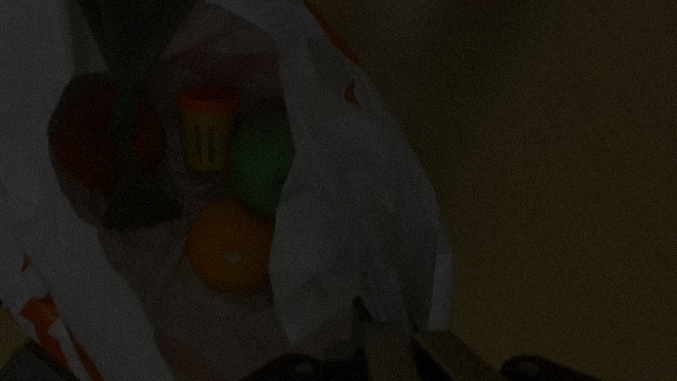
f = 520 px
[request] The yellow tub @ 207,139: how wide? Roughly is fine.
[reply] about 4 centimeters
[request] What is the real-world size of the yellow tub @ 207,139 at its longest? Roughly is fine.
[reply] about 6 centimeters
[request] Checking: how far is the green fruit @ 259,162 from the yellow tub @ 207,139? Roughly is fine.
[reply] about 5 centimeters
